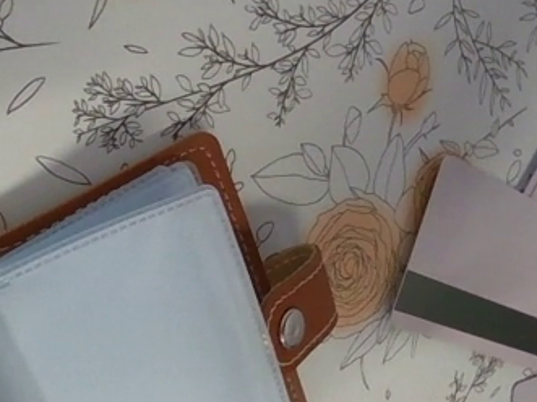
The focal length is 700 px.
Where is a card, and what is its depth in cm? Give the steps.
Pixel: (482, 297)
Edge pixels: (469, 347), (521, 194)
Span in pixels = √((521 − 469)² + (347 − 194)²) = 162 px
Physical span ≈ 5.4 cm
Depth = focal length × physical span / span in pixels = 700 × 5.4 / 162 = 23.3 cm
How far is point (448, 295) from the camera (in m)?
0.221
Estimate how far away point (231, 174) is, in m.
0.179
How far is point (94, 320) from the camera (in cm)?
14.7
